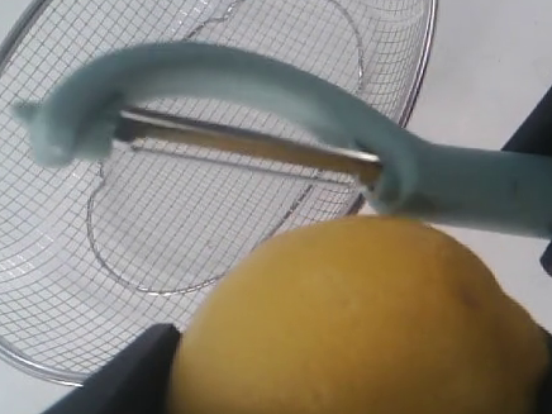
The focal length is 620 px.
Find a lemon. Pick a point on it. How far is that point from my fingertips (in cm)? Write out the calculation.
Where the fingertips would meet: pixel (344, 367), depth ~ 12.0 cm
Lemon: pixel (356, 380), depth ~ 9.0 cm
Forward = object depth - fingertip depth = 9.0 - 12.0 = -3.0 cm
Right of the fingertips ~ 0.1 cm
Down from the fingertips ~ -0.6 cm
Distance = sqrt(forward**2 + right**2 + down**2) = sqrt((-3.0)**2 + 0.1**2 + (-0.6)**2) = 3.1 cm
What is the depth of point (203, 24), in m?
0.399
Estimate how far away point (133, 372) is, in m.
0.096
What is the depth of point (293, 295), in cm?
9.6
